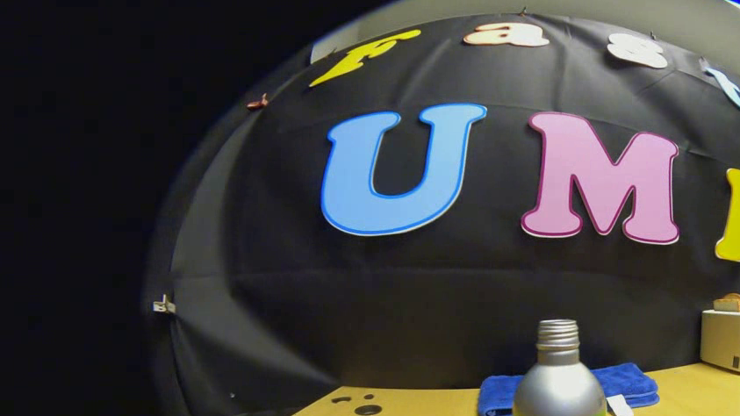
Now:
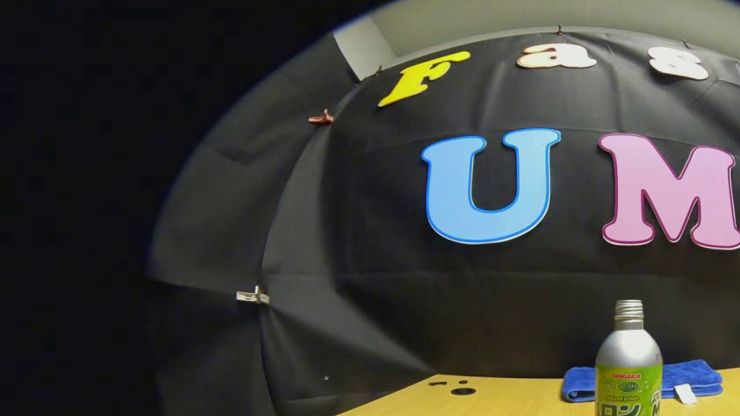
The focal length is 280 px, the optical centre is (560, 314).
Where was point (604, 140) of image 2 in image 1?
[535, 119]
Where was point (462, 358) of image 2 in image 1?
[364, 368]
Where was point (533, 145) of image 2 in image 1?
[452, 121]
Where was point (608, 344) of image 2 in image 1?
[535, 388]
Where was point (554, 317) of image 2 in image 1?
[462, 321]
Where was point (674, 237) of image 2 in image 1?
[604, 229]
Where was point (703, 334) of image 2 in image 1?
[631, 335]
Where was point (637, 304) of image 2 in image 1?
[569, 327]
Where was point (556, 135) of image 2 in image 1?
[482, 111]
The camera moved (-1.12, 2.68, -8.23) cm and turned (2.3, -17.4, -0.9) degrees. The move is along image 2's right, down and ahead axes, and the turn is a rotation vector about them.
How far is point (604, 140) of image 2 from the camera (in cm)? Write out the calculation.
In image 1: (535, 119)
Lens distortion: too large to triangulate
Estimated depth ~ 52.3 cm
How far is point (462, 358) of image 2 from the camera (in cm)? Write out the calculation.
In image 1: (364, 368)
Lens distortion: too large to triangulate
Estimated depth ~ 64.3 cm
